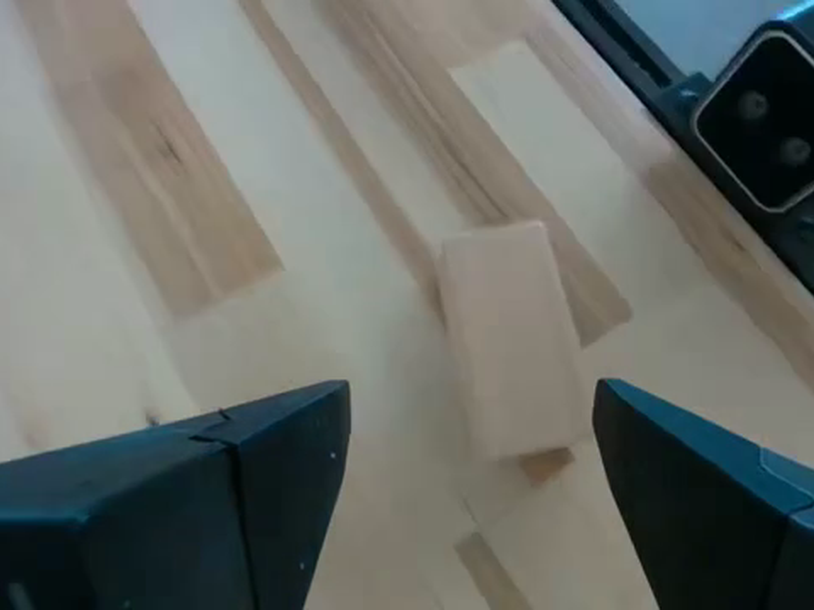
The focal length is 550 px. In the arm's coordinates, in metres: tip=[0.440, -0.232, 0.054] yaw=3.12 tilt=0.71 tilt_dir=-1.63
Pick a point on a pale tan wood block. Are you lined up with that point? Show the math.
Pale tan wood block: at (511, 365)
Going straight down, the gripper lands at: (452, 441)
Gap right in the picture ≈ 0.014 m
Gap up in the picture ≈ 0.016 m
Picture right, in the arm's axes = (cos(yaw), sin(yaw)) = (cos(3.12), sin(3.12)) = (-1.000, 0.022)
Picture up, in the arm's axes = (-sin(yaw), cos(yaw)) = (-0.022, -1.000)
Move = gap right · picture right + gap up · picture up = 0.014 · (-1.000, 0.022) + 0.016 · (-0.022, -1.000) = (-0.014, -0.016) m
Goal = tip + move = (0.440, -0.232) + (-0.014, -0.016) = (0.426, -0.248) m
Length of the move = √((-0.014)² + (-0.016)²) = 0.021 m
Lined up (within 0.02 m)? 0.021 ≥ 0.02, so no
